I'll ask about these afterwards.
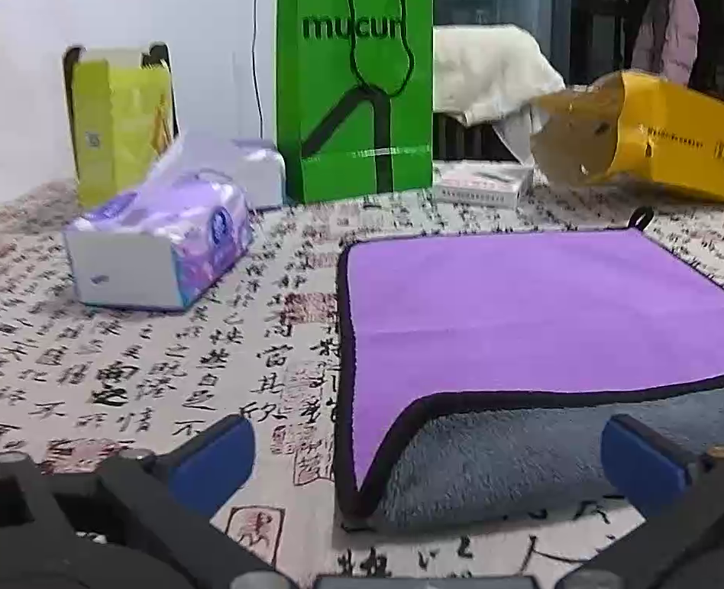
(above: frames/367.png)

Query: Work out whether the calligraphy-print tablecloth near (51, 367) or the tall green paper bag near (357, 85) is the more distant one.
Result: tall green paper bag
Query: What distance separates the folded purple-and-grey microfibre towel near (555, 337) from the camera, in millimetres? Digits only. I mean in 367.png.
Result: 331
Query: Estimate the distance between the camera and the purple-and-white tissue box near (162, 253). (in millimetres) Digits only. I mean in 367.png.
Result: 367
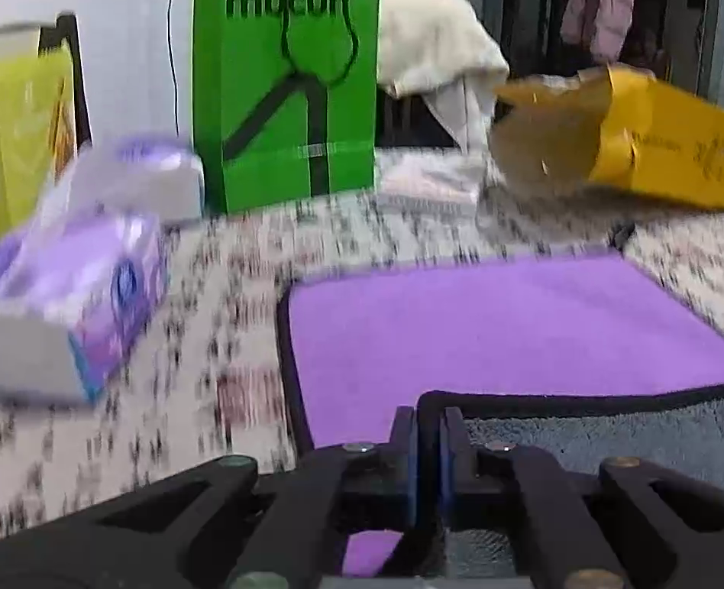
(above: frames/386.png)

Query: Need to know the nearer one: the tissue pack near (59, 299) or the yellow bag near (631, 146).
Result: tissue pack
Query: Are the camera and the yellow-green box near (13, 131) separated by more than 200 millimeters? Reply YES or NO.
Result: YES
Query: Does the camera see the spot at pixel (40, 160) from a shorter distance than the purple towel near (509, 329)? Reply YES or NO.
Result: NO
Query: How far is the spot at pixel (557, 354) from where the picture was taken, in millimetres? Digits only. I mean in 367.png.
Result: 311
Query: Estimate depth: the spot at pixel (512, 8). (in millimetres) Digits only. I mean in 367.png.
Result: 2020
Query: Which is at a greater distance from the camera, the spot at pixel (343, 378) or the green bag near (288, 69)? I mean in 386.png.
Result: green bag near (288, 69)
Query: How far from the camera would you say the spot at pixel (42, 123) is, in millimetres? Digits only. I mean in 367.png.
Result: 846
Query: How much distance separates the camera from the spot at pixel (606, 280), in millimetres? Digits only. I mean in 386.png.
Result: 411
